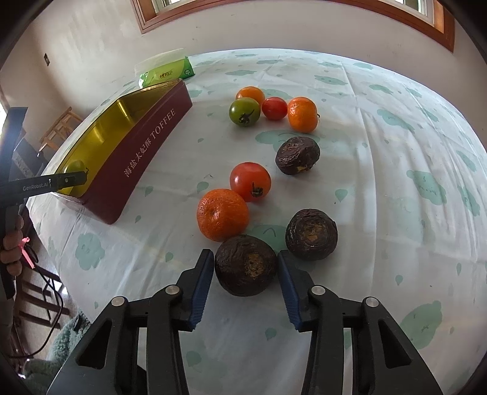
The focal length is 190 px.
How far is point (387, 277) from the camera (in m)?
0.103
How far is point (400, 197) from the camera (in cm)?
13.3
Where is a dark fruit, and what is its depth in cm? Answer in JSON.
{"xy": [246, 263], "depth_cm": 10.4}
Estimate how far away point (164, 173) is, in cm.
19.1
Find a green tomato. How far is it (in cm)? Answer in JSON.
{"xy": [244, 111], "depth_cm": 18.8}
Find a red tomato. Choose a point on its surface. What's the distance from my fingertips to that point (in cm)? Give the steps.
Where the fingertips would meet: pixel (245, 257), depth: about 12.9 cm
Red tomato: pixel (249, 179), depth: about 13.5 cm
Forward = object depth - fingertip depth = 13.5 - 12.9 = 0.6 cm
Right of the fingertips: about 0.3 cm
Down from the fingertips: about -5.6 cm
Straight-line distance = sqrt(forward^2 + right^2 + down^2) = sqrt(0.6^2 + 0.3^2 + (-5.6)^2) = 5.6 cm
